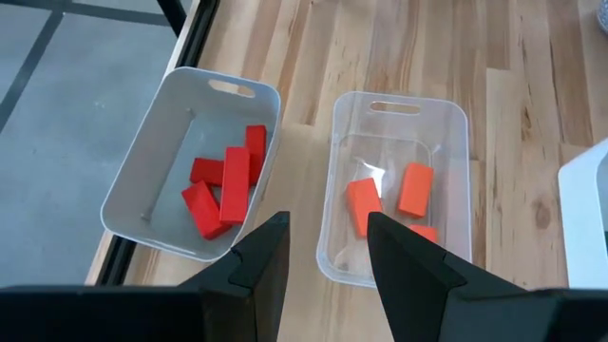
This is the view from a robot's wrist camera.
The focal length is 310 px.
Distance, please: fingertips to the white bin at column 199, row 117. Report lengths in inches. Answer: About 14 in.
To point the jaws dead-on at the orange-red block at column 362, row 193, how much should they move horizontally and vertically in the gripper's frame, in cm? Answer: Right: 5 cm, down: 8 cm.
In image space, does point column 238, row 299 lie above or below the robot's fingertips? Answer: Below.
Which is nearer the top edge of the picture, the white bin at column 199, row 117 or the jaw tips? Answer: The white bin at column 199, row 117.
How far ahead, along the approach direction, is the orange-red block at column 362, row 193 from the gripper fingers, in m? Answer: About 0.22 m.
